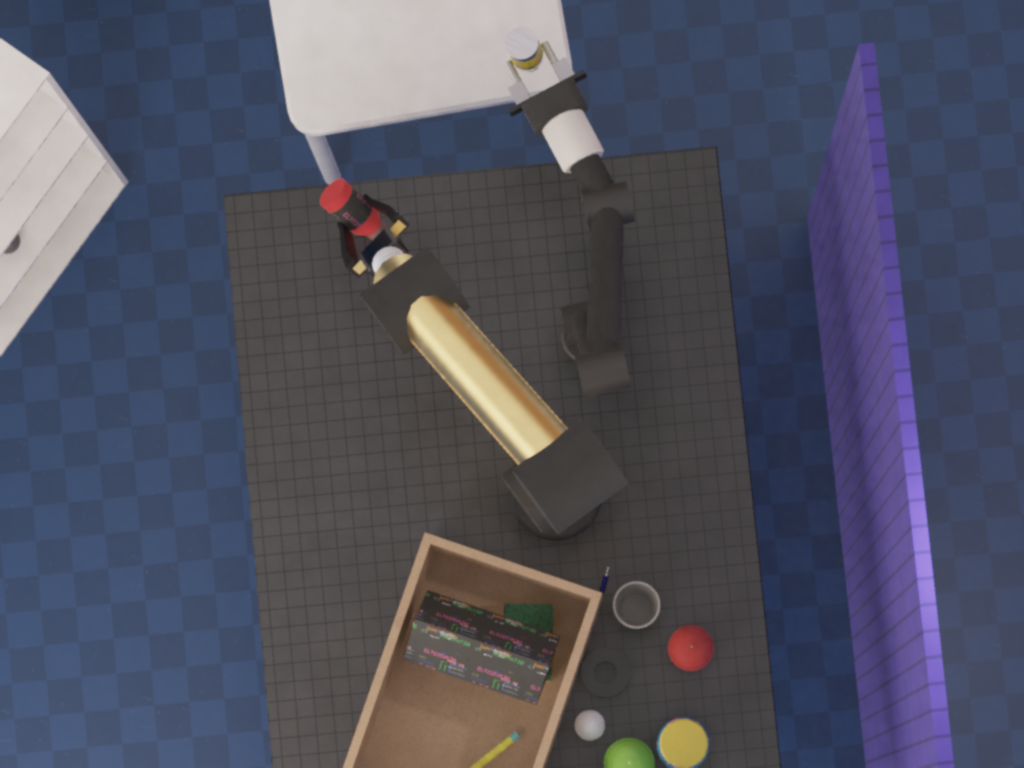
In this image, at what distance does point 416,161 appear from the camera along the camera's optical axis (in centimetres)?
602.4

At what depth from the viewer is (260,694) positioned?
5919 mm

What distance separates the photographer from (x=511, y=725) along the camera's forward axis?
514.4 centimetres

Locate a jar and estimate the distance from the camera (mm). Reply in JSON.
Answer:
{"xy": [683, 743], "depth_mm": 5011}

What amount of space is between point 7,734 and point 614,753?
4.199ft

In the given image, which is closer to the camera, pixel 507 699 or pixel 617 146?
pixel 507 699

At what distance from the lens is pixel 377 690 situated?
503.9 centimetres

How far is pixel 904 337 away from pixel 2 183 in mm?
1471

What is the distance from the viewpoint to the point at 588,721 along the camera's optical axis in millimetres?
5102

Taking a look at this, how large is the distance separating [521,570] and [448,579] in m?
0.158

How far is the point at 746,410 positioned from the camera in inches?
234.46

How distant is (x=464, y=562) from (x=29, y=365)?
1134 mm

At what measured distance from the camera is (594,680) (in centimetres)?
513.3

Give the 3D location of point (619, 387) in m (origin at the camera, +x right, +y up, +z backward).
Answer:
(0.141, -0.005, -4.791)

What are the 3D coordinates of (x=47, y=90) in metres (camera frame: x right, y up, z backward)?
(-0.681, 0.430, -5.349)

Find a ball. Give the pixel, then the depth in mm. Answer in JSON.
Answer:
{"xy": [589, 725], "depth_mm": 5101}

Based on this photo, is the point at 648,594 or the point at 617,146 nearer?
the point at 648,594

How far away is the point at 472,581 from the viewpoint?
16.967 ft
